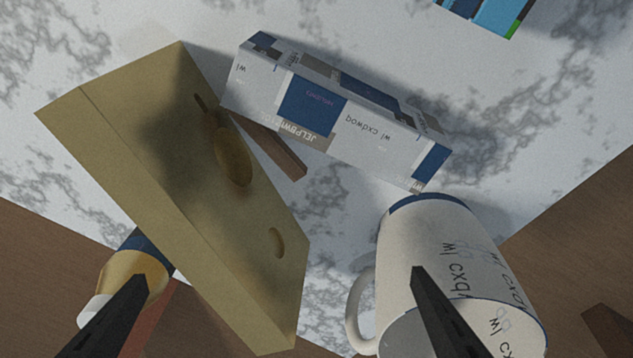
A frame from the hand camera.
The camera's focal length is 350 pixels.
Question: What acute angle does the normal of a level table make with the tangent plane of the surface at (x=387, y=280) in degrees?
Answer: 3

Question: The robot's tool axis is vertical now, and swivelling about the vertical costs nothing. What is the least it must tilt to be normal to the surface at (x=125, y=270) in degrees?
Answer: 69

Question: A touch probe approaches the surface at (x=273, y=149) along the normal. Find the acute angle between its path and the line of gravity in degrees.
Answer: 0

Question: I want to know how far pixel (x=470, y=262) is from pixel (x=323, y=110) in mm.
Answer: 121

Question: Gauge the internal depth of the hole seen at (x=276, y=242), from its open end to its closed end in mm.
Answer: 3

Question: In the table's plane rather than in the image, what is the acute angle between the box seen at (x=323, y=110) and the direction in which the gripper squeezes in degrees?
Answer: 25

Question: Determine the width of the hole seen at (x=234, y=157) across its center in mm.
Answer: 44

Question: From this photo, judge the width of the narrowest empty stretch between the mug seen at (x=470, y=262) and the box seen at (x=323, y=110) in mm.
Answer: 28

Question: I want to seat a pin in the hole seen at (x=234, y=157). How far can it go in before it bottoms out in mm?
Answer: 13

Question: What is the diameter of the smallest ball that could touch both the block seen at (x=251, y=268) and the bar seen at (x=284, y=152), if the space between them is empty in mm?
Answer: 5

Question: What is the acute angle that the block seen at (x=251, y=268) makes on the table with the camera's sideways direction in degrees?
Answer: 64

